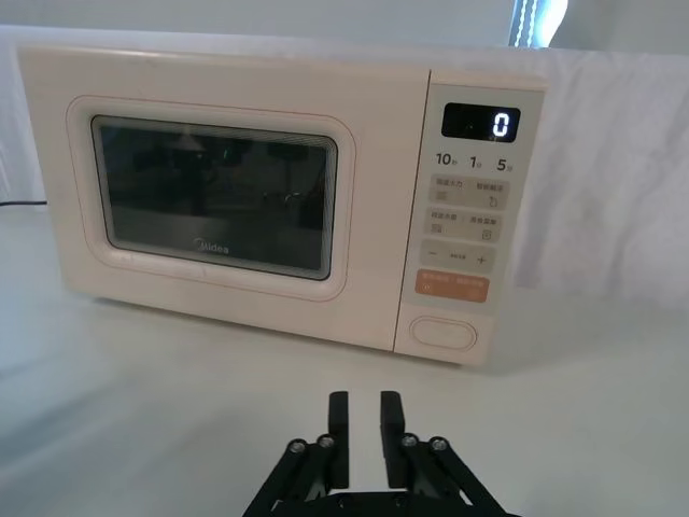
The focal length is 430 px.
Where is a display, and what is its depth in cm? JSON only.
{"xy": [465, 121], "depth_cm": 30.6}
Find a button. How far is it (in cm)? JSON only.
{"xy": [429, 331], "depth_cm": 37.4}
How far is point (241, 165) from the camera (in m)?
0.36
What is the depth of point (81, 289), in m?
0.44
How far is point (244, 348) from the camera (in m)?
0.40
